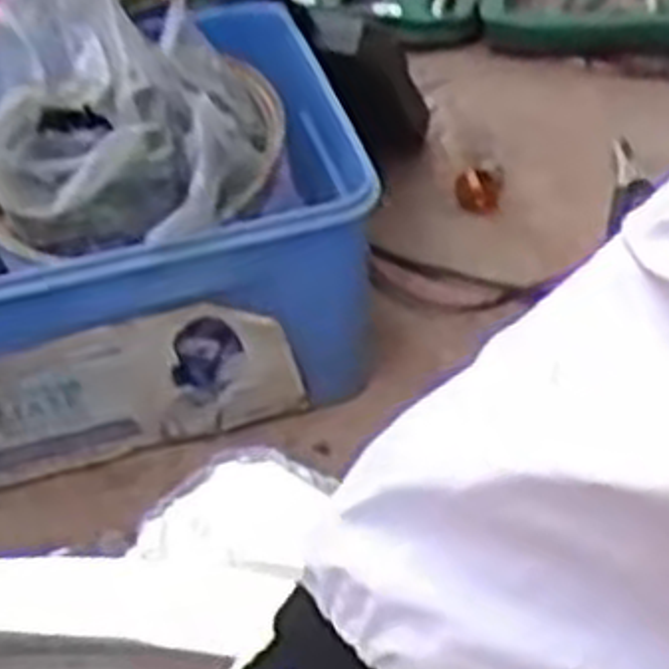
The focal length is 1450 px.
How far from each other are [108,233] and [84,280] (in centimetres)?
5.0

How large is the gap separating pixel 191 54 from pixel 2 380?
6.79 inches

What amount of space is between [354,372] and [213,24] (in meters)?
0.183

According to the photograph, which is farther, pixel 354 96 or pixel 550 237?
pixel 550 237

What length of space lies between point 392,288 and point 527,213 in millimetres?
126

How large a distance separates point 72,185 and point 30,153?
2.8cm

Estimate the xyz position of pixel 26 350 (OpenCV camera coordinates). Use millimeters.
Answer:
(-130, 8, 636)

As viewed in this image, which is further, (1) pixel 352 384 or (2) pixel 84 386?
(1) pixel 352 384

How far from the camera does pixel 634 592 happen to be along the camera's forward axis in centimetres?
29.9

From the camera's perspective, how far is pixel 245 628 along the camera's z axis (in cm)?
45.8

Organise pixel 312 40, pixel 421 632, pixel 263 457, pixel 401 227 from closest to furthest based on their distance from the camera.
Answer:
pixel 421 632
pixel 263 457
pixel 312 40
pixel 401 227

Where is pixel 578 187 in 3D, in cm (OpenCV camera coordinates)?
(14.7, -8.8, 87.7)

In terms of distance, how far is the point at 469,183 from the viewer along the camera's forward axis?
2.791 ft

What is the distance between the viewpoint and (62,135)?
0.671 metres

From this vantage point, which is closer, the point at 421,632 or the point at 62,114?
the point at 421,632

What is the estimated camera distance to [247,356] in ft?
2.252

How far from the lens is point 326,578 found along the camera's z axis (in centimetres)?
32.8

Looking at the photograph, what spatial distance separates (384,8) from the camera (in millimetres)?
931

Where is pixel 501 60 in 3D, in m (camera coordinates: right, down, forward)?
(0.105, -0.171, 0.925)

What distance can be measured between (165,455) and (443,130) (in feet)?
0.931

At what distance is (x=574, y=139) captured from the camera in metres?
0.891

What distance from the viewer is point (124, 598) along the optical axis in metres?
0.461

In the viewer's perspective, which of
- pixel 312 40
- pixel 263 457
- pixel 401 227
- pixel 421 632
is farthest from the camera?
pixel 401 227
